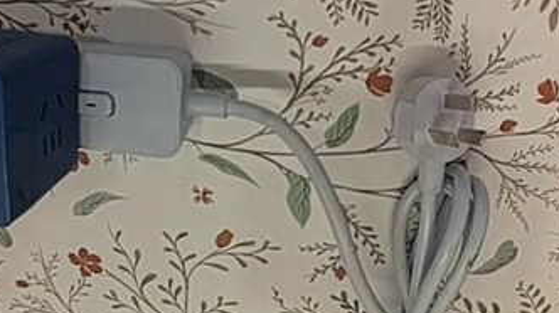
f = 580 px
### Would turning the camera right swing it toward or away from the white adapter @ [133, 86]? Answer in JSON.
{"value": "away from"}

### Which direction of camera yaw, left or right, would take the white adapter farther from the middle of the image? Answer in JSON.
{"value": "right"}

